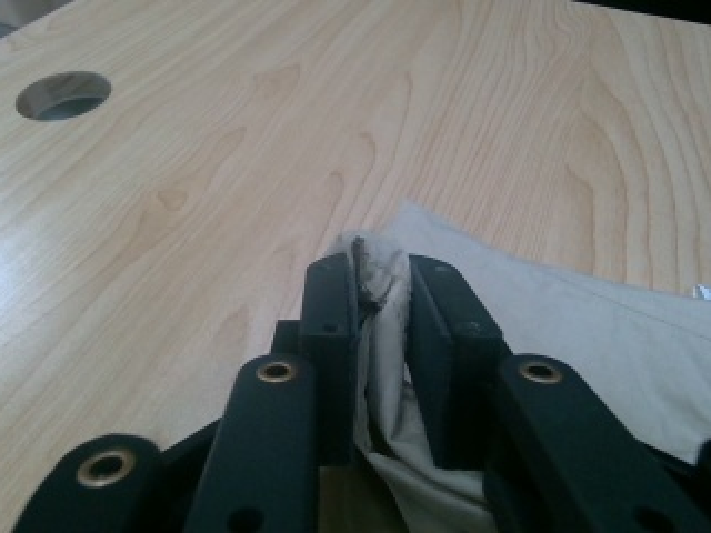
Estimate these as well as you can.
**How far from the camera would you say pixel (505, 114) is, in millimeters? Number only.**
258

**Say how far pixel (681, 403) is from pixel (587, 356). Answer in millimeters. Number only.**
24

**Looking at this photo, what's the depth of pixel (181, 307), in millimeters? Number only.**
170

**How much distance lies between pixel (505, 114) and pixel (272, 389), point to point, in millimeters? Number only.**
232

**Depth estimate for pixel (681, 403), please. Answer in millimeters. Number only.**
126

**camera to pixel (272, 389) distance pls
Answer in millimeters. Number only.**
67

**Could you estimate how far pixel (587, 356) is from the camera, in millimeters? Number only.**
142

